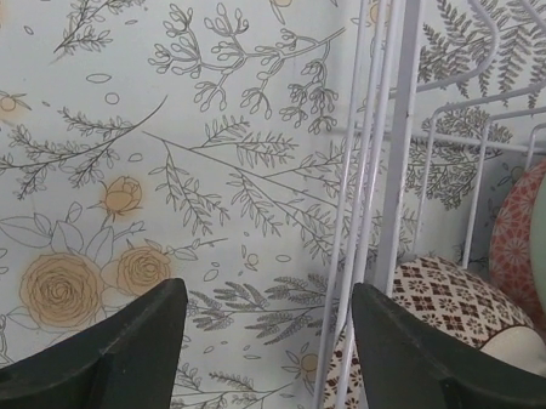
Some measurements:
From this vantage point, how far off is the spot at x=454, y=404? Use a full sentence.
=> The camera is separated from the spot at x=454, y=404 by 0.067m.
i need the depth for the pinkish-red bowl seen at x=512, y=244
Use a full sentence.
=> The pinkish-red bowl seen at x=512, y=244 sits 0.235m from the camera.
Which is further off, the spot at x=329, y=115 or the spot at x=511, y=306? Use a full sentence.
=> Comparing how far the spot at x=329, y=115 and the spot at x=511, y=306 are from the camera, the farther is the spot at x=329, y=115.
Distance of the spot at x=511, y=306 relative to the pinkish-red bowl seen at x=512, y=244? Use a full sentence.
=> A straight line from the pinkish-red bowl seen at x=512, y=244 to the spot at x=511, y=306 would be 0.044m long.
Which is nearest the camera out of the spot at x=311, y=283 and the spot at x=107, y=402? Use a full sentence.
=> Of the spot at x=311, y=283 and the spot at x=107, y=402, the one in front from the camera's view is the spot at x=107, y=402.
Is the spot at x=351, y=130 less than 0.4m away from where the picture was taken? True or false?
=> True
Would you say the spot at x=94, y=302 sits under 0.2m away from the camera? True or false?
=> False
